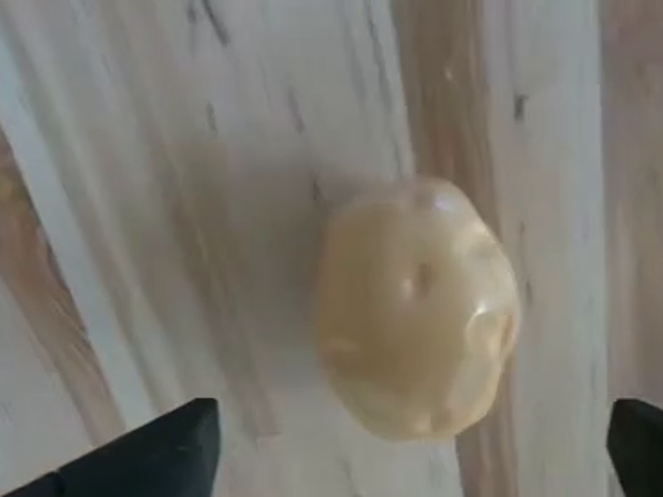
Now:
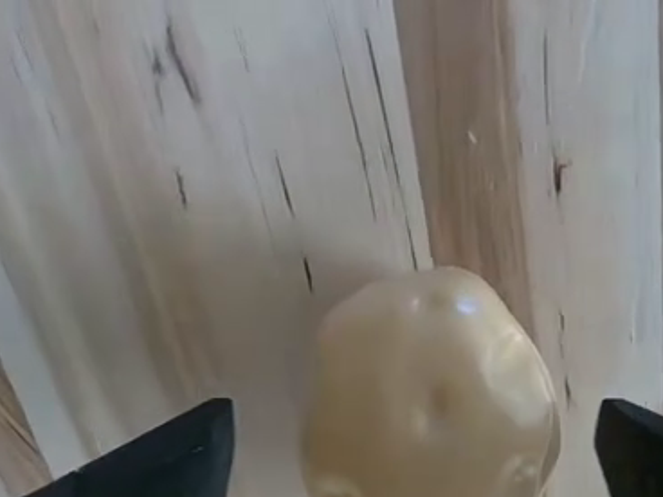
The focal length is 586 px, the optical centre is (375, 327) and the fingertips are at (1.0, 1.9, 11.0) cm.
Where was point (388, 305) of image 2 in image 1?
[381, 205]
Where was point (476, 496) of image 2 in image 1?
[450, 353]
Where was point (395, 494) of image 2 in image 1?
[388, 356]
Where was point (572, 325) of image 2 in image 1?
[530, 231]
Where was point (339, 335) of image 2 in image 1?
[340, 232]
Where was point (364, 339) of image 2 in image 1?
[361, 233]
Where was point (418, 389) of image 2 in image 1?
[405, 267]
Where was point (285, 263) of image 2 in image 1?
[297, 179]
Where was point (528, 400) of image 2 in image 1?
[493, 280]
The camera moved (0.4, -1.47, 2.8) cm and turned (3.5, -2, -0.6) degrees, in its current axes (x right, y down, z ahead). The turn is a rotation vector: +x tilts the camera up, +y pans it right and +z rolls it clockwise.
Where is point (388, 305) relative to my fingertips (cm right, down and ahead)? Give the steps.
Same point in image 1: (381, 205)
Lens distortion: small
With the camera's turn undone = (381, 205) rotated by (-3.5, 2, 0.6) degrees = (402, 242)
Shift in y = 242 - 305 = -63 px
Pixels from centre = 242 - 327 = -85 px
Depth = (focal length * move down - pixels from centre * move ahead) / shift = (586 * (-1.47) - (-85) * 2.8) / (-63) = (-861.42 - (-238)) / (-63) = -623.42 / (-63) = 9.9 cm
Right of the camera = (x - centre x) * depth / focal length = (388 - 375) * 9.9 / 586 = 0.2 cm
Down from the camera = (y - centre y) * depth / focal length = (305 - 327) * 9.9 / 586 = -0.4 cm
From the fingertips = (right, down, depth) - fingertips = (0.2, -0.4, 9.9) - (1.0, 1.9, 11.0) = (-0.8, -2.3, -1.1) cm
Would the fingertips close on that exact spot? no
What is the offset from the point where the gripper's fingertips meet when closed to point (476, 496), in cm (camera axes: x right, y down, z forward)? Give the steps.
Same point in image 1: (450, 353)
Lens distortion: small
With the camera's turn undone = (450, 353) rotated by (-3.5, 2, 0.6) degrees = (471, 390)
Shift in y = 390 - 496 = -106 px
Pixels from centre = 390 - 327 = 63 px
Depth = (focal length * move down - pixels from centre * move ahead) / shift = (586 * (-1.47) - 63 * 2.8) / (-106) = (-861.42 - 176.4) / (-106) = -1037.82 / (-106) = 9.8 cm
Right of the camera = (x - centre x) * depth / focal length = (476 - 375) * 9.8 / 586 = 1.7 cm
Down from the camera = (y - centre y) * depth / focal length = (496 - 327) * 9.8 / 586 = 2.8 cm
From the fingertips = (right, down, depth) - fingertips = (1.7, 2.8, 9.8) - (1.0, 1.9, 11.0) = (0.7, 0.9, -1.2) cm
Would the fingertips close on that exact spot? yes
